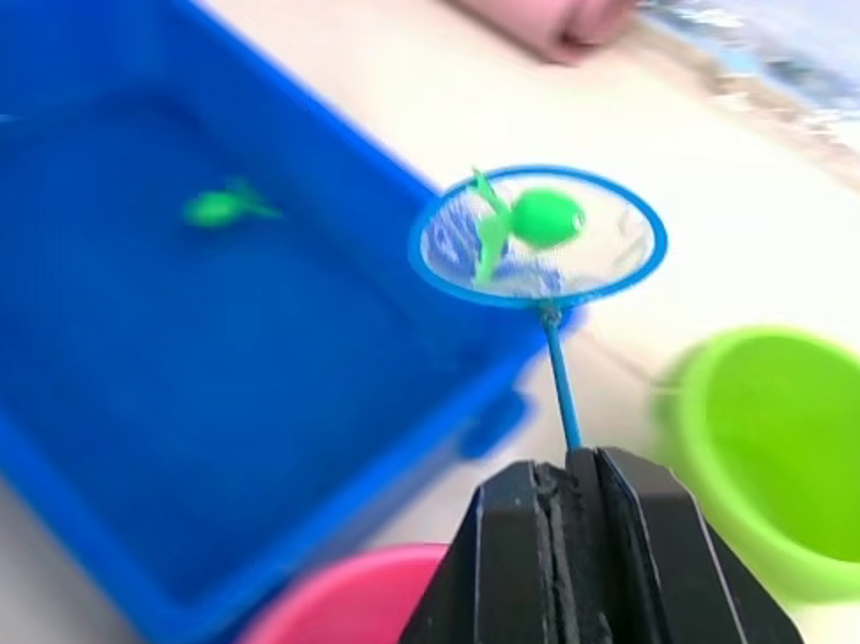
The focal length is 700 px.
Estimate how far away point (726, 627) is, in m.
0.06
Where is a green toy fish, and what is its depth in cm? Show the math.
Position in the image: (212, 210)
Edge pixels: (185, 211), (260, 198)
Size in the image = √((260 - 185)² + (211 - 198)²) = 76 px
Real size ≈ 3.6 cm
Depth = focal length · real size / size in the image = 700 · 3.6 / 76 = 33.2 cm
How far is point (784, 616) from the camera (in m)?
0.06
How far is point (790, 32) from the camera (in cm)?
61.1
